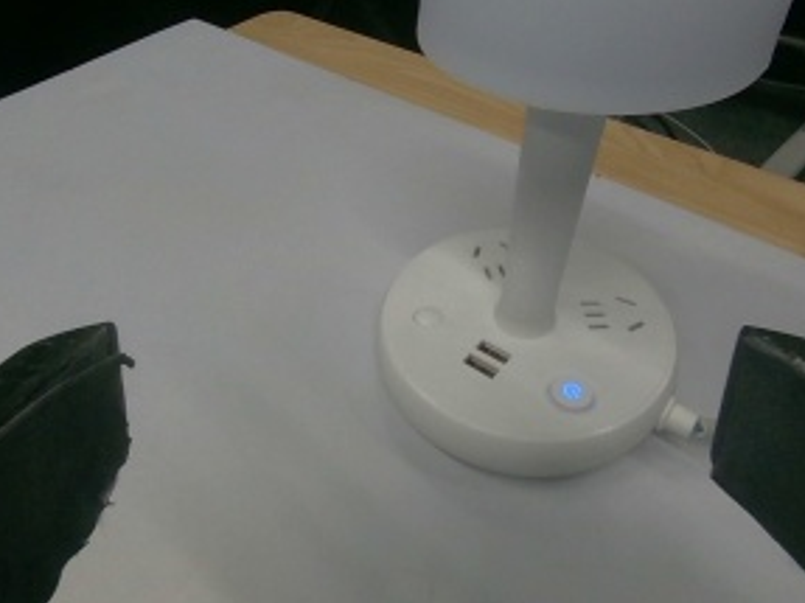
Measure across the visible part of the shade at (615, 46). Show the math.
Real span ~ 8.3 cm
Edge pixels: (422, 46), (772, 46)
Span in the image = 772 - 422 = 350 px
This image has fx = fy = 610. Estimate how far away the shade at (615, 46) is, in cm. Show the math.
Distance from the camera = focal length * real span / span in the image = 610 * 8.3 / 350 = 14.5 cm
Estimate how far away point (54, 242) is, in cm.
34.2
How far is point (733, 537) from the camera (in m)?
0.21
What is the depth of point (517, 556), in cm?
20.9
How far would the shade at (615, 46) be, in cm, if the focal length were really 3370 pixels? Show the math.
Distance from the camera = focal length * real span / span in the image = 3370 * 8.3 / 350 = 79.9 cm
